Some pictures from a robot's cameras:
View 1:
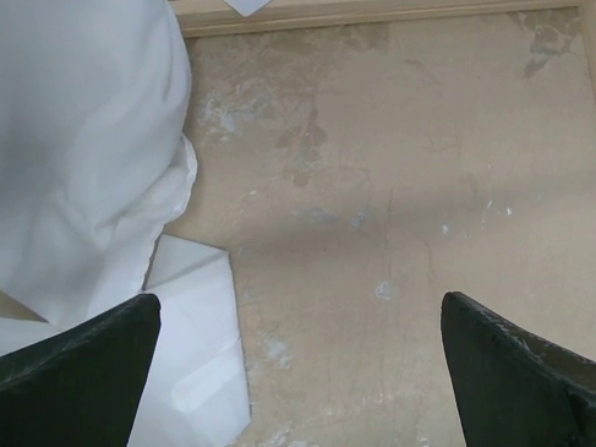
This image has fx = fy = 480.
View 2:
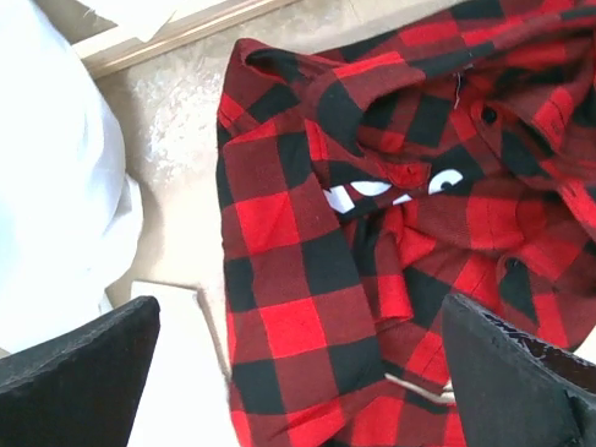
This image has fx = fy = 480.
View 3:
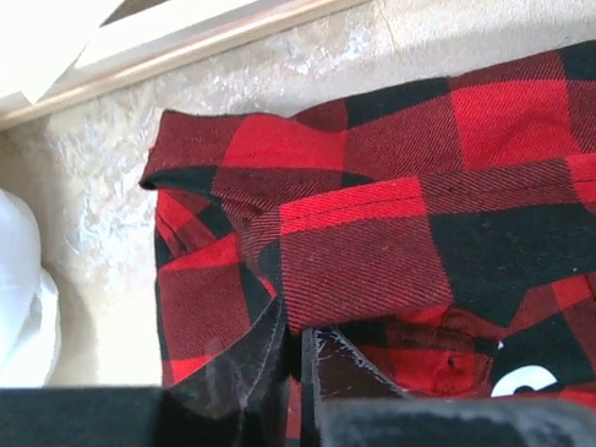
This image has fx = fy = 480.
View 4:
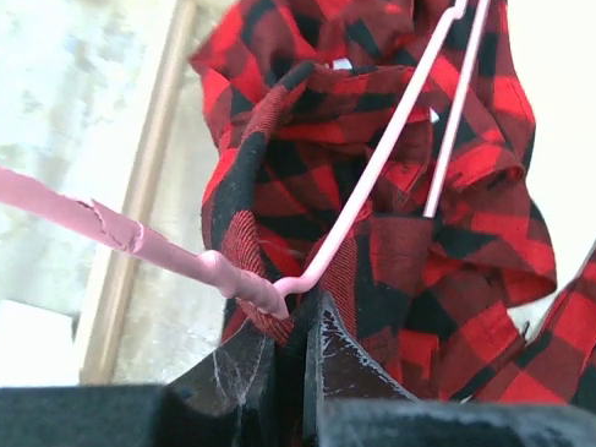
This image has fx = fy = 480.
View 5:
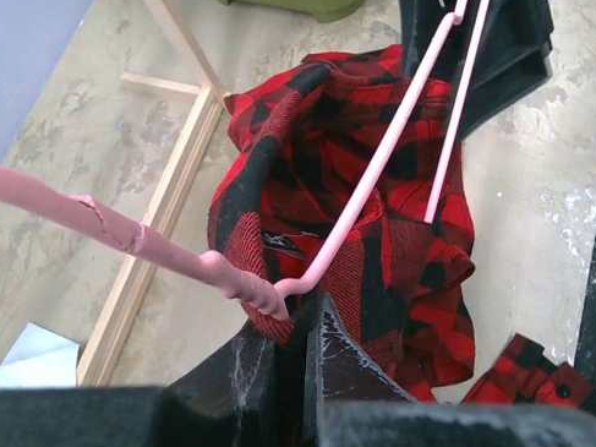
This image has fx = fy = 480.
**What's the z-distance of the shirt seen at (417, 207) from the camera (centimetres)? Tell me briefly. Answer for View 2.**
About 33.9 centimetres.

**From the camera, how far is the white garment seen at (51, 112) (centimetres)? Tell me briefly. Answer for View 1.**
It's about 36.3 centimetres away.

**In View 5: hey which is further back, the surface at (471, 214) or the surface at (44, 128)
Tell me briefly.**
The surface at (44, 128) is further.

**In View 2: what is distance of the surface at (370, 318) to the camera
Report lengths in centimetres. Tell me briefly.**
The surface at (370, 318) sits about 31.8 centimetres away.

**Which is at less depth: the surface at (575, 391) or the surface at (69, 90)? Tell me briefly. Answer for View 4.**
the surface at (575, 391)

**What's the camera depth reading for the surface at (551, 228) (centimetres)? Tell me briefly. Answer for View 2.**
I'd say 32.9 centimetres.

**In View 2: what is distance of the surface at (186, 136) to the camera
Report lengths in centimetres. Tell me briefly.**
The depth is 39.1 centimetres.

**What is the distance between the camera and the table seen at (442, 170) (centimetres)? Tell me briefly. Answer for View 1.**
45.2 centimetres.

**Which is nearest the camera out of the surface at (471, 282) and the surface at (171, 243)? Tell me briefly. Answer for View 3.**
The surface at (471, 282), I think.

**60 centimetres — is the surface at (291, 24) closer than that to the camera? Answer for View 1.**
Yes

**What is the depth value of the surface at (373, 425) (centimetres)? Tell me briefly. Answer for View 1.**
I'd estimate 42.5 centimetres.

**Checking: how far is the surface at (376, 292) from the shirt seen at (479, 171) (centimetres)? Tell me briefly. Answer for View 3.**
That's roughly 4.7 centimetres.

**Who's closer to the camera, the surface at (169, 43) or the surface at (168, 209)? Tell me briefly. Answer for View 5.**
Going with the surface at (168, 209).

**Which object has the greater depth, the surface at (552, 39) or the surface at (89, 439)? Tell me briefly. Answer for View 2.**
The surface at (552, 39) is further away.

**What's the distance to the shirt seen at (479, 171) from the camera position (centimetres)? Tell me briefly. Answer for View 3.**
It's roughly 13.1 centimetres from the lens.

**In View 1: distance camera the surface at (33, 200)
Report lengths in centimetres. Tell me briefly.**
Around 37.8 centimetres.

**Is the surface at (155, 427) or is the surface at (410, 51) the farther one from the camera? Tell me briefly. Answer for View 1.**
the surface at (410, 51)

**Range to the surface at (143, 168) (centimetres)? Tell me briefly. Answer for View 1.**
36.3 centimetres, roughly.

